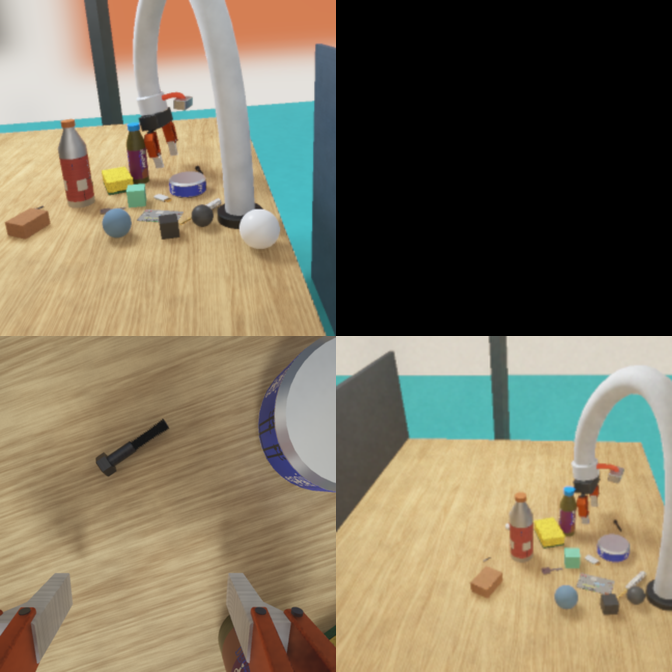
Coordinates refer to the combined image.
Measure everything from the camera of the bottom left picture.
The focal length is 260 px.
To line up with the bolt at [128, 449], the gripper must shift left.
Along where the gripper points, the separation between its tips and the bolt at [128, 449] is 3.6 centimeters.
